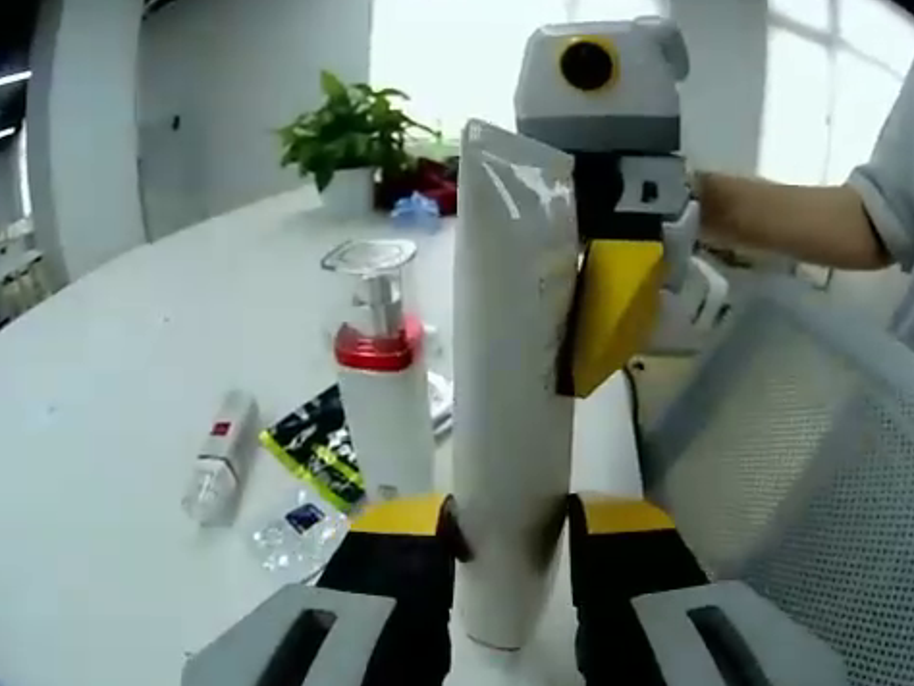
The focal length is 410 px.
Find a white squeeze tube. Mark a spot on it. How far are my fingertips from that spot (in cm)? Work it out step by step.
Where the fingertips would meet: pixel (489, 478), depth ≈ 12.4 cm
White squeeze tube: pixel (517, 251), depth ≈ 7.8 cm
Ahead = object depth - fingertip depth = 7.8 - 12.4 = -4.6 cm
Right of the fingertips ≈ 0.6 cm
Down from the fingertips ≈ -6.4 cm
Total distance = √(ahead² + right² + down²) = √((-4.6)² + 0.6² + (-6.4)²) = 7.9 cm
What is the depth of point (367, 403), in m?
0.18
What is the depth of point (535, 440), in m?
0.09
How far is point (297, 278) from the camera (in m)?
0.58
